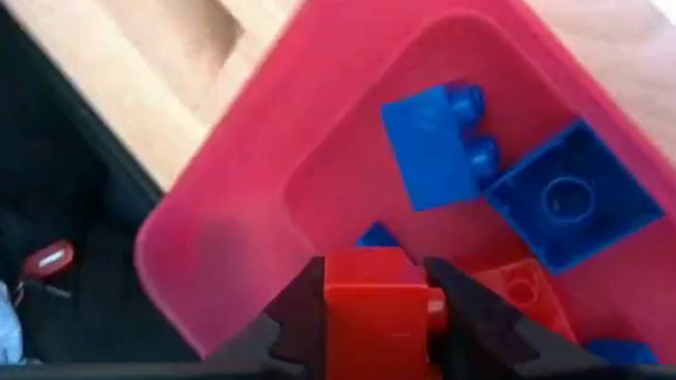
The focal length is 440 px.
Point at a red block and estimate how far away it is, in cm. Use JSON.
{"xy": [377, 297], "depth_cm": 7.8}
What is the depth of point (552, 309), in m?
0.14
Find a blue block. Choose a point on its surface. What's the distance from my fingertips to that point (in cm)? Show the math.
Where the fingertips would meet: at (379, 272), depth ≈ 10.9 cm
Blue block: at (570, 199), depth ≈ 12.1 cm
Ahead = object depth − fingertip depth = 12.1 − 10.9 = 1.2 cm
Right of the fingertips ≈ 5.4 cm
Down from the fingertips ≈ -1.8 cm
Total distance = √(ahead² + right² + down²) = √(1.2² + 5.4² + (-1.8)²) = 5.8 cm
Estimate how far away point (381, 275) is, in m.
0.09
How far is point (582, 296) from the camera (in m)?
0.14
